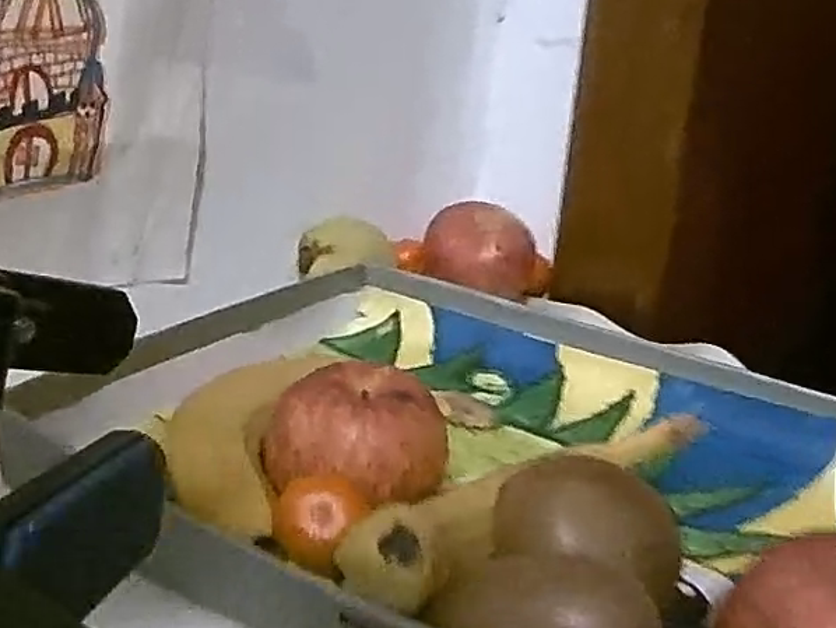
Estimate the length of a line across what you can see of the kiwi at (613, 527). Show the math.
Actual size ~ 5.9 cm
Edge pixels: (502, 491), (681, 549)
Size in pixels = sqrt((681 - 502)**2 + (549 - 491)**2) = 188 px
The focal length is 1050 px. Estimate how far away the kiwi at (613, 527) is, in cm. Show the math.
Distance = focal length * actual size / size in pixels = 1050 * 5.9 / 188 = 33.0 cm
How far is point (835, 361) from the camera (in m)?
0.780
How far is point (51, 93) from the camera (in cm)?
44.3
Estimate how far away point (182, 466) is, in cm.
35.6
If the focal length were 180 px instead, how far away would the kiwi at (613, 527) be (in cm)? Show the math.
Distance = focal length * actual size / size in pixels = 180 * 5.9 / 188 = 5.6 cm
